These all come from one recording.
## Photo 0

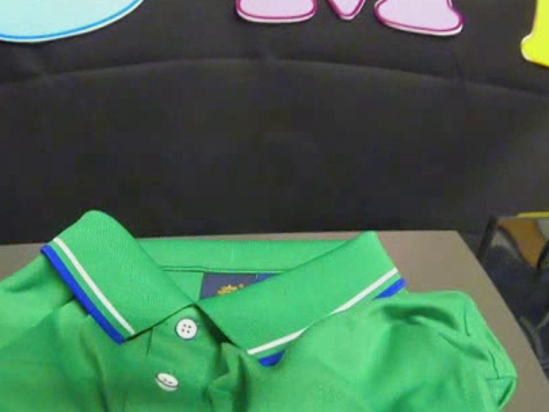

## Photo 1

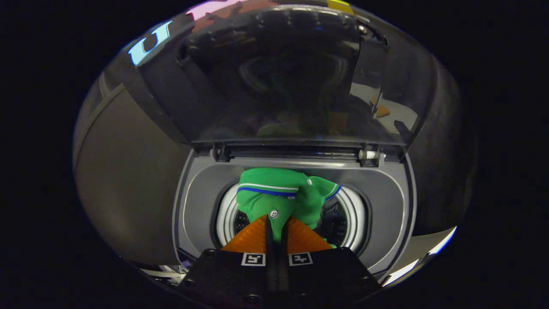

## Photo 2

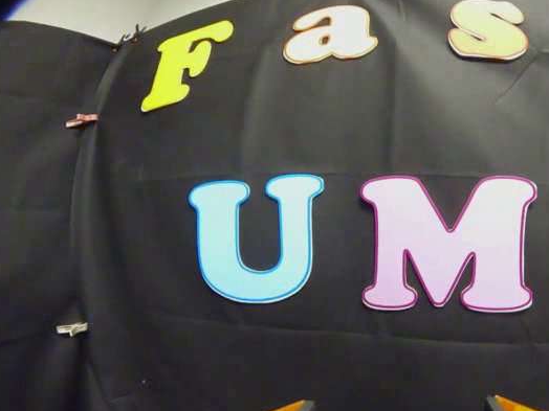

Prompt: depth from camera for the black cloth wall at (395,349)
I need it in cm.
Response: 60.5 cm

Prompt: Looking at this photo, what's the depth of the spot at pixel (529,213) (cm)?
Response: 53.3 cm

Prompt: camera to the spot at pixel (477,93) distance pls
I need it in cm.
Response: 60.8 cm

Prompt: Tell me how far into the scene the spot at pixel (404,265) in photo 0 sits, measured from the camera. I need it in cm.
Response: 26.8 cm

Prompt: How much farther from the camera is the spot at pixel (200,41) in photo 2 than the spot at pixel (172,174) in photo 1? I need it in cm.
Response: 71.5 cm

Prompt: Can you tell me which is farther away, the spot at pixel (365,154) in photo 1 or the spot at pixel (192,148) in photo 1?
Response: the spot at pixel (192,148) in photo 1

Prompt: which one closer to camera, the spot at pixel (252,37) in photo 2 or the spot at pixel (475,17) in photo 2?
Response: the spot at pixel (475,17) in photo 2

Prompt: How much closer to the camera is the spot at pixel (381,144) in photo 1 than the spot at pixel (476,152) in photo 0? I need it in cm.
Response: 62.9 cm

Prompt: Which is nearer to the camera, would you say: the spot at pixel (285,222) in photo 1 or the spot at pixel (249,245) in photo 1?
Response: the spot at pixel (249,245) in photo 1

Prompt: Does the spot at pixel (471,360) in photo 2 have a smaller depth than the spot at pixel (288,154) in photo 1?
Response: no

